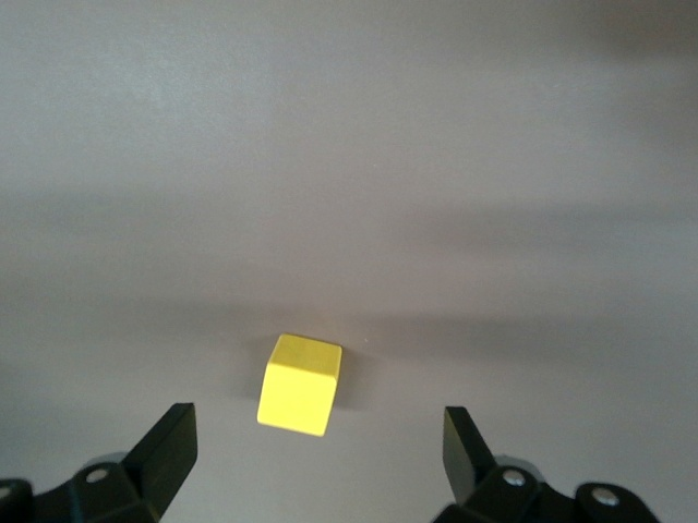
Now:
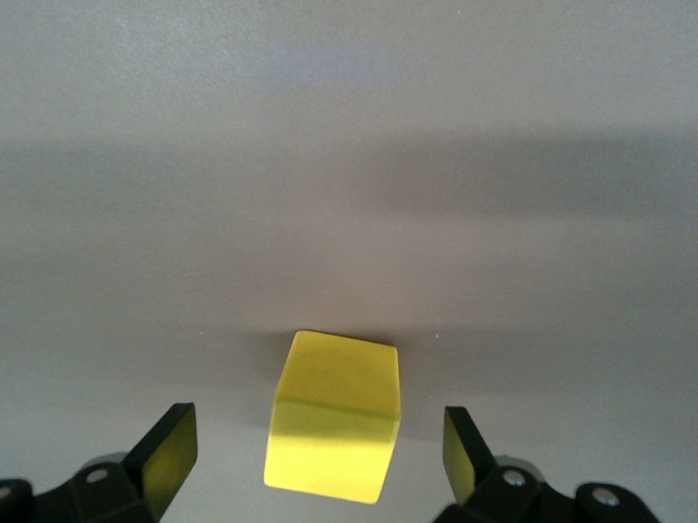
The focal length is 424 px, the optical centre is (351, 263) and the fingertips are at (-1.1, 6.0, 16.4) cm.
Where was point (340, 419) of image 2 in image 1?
[306, 376]
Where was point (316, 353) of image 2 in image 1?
[293, 345]
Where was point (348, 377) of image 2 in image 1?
[311, 358]
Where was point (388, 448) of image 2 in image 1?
[331, 396]
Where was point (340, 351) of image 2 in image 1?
[308, 345]
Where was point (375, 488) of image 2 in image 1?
[323, 424]
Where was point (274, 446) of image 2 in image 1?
[265, 395]
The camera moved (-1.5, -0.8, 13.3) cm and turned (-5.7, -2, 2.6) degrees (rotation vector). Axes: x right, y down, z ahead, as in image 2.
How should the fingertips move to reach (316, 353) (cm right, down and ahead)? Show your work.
Same point in image 1: (293, 345)
Lens distortion: small
Without the rotation = (293, 345) rotated by (5.7, 2, -2.6) degrees = (311, 304)
Parallax in y = 304 - 353 = -49 px
Pixels from centre = 304 - 263 = 41 px
Depth = (focal length * move down - pixels from centre * move ahead) / parallax = (424 * (-0.8) - 41 * 13.3) / (-49) = (-339.2 - 545.3) / (-49) = -884.5 / (-49) = 18.1 cm
Right of the camera = (x - centre x) * depth / focal length = (316 - 351) * 18.1 / 424 = -1.5 cm
Down from the camera = (y - centre y) * depth / focal length = (353 - 263) * 18.1 / 424 = 3.8 cm
From the fingertips = (right, down, depth) - fingertips = (-1.5, 3.8, 18.1) - (-1.1, 6.0, 16.4) = (-0.4, -2.2, 1.7) cm
Would the fingertips close on that exact spot? no
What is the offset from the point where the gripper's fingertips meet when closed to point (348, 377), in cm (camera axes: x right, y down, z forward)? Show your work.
Same point in image 1: (311, 358)
Lens distortion: small
Without the rotation = (311, 358) rotated by (5.7, 2, -2.6) degrees = (330, 316)
Parallax in y = 316 - 377 = -61 px
Pixels from centre = 316 - 263 = 53 px
Depth = (focal length * move down - pixels from centre * move ahead) / parallax = (424 * (-0.8) - 53 * 13.3) / (-61) = (-339.2 - 704.9) / (-61) = -1044.1 / (-61) = 17.1 cm
Right of the camera = (x - centre x) * depth / focal length = (348 - 351) * 17.1 / 424 = -0.1 cm
Down from the camera = (y - centre y) * depth / focal length = (377 - 263) * 17.1 / 424 = 4.6 cm
From the fingertips = (right, down, depth) - fingertips = (-0.1, 4.6, 17.1) - (-1.1, 6.0, 16.4) = (1.0, -1.4, 0.7) cm
Would the fingertips close on that exact spot? maybe
